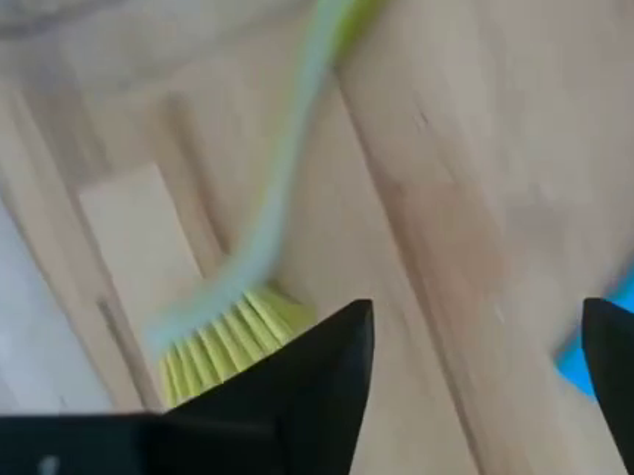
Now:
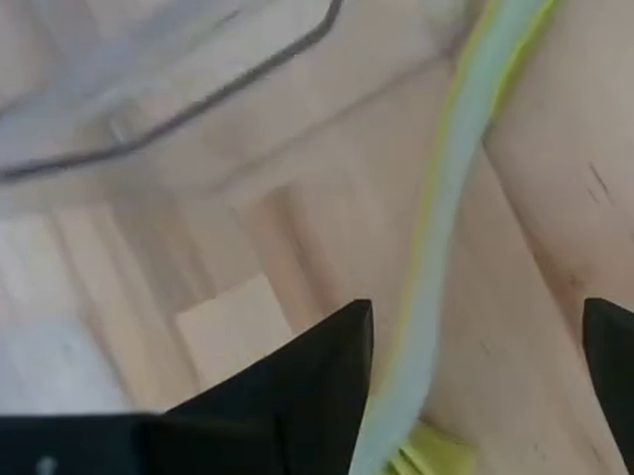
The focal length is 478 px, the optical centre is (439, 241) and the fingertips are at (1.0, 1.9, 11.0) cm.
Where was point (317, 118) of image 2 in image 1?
[200, 37]
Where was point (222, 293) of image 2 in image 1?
[120, 178]
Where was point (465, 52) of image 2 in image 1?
out of view
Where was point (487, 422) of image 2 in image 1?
[320, 288]
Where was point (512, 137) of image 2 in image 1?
[360, 79]
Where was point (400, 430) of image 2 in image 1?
[246, 280]
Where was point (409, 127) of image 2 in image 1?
[277, 57]
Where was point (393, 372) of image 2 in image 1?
[247, 244]
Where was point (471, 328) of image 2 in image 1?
[315, 219]
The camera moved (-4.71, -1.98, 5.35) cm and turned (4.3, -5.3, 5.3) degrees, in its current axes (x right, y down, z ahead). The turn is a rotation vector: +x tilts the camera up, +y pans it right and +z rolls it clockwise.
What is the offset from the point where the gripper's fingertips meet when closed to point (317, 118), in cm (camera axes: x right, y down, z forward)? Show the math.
Same point in image 1: (200, 37)
Lens distortion: small
Corrected for the turn = (200, 37) rotated by (-4.3, 5.3, -5.3) degrees = (244, 105)
Shift in x = 244 - 317 = -73 px
Pixels from centre = 244 - 439 = -195 px
Depth = (focal length * move right - pixels from centre * move ahead) / shift = (478 * (-4.71) - (-195) * 5.35) / (-73) = (-2251.38 - (-1043.25)) / (-73) = -1208.13 / (-73) = 16.5 cm
Right of the camera = (x - centre x) * depth / focal length = (317 - 439) * 16.5 / 478 = -4.2 cm
Down from the camera = (y - centre y) * depth / focal length = (118 - 241) * 16.5 / 478 = -4.2 cm
Offset = (right, down, depth) - fingertips = (-4.2, -4.2, 16.5) - (1.0, 1.9, 11.0) = (-5.2, -6.1, 5.5) cm
Would the fingertips close on that exact spot? no
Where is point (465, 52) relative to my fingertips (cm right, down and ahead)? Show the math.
Same point in image 1: out of view, so can't triangulate
Depth ≈ 15.7 cm
Right of the camera = (x - centre x) * depth / focal length = (465 - 439) * 15.7 / 478 = 0.9 cm
Down from the camera = (y - centre y) * depth / focal length = (52 - 241) * 15.7 / 478 = -6.2 cm
Offset = (right, down, depth) - fingertips = (0.9, -6.2, 15.7) - (1.0, 1.9, 11.0) = (-0.1, -8.1, 4.7) cm
Would the fingertips close on that exact spot? no
